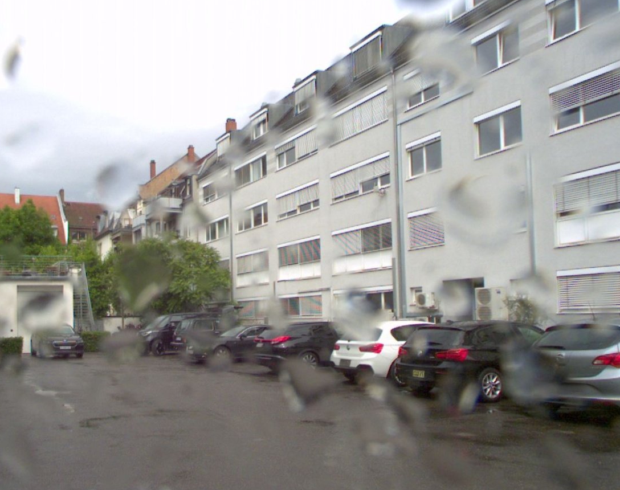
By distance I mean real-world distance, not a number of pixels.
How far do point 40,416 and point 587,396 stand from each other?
7772 mm

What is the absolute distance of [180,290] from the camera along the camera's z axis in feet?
112

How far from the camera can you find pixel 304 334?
624 inches

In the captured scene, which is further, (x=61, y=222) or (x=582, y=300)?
(x=61, y=222)

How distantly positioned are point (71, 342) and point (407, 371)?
1517 centimetres

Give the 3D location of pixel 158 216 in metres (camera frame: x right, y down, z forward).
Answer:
(-13.62, -2.61, 47.62)

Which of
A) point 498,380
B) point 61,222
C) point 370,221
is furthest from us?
point 61,222

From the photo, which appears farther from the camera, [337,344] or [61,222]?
[61,222]

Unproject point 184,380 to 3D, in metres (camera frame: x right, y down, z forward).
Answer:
(-3.18, 3.34, 13.32)

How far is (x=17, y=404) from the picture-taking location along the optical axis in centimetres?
888

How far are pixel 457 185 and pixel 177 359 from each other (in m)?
13.1

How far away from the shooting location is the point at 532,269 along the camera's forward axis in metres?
22.0

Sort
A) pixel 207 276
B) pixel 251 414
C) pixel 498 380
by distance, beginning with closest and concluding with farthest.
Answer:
pixel 251 414, pixel 498 380, pixel 207 276

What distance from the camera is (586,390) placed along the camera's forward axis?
857 centimetres

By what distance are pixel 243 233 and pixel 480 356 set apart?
28.8 meters

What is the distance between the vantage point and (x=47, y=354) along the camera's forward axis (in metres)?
20.5

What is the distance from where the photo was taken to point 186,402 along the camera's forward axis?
9.73 m

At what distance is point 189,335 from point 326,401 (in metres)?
12.9

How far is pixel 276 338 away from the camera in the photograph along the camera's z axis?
1550 cm

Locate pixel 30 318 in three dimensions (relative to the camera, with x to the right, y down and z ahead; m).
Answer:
(-15.03, 3.81, 26.88)

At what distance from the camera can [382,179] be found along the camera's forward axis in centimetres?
2849

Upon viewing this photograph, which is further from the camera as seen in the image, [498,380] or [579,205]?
[579,205]

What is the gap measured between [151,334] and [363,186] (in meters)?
15.3
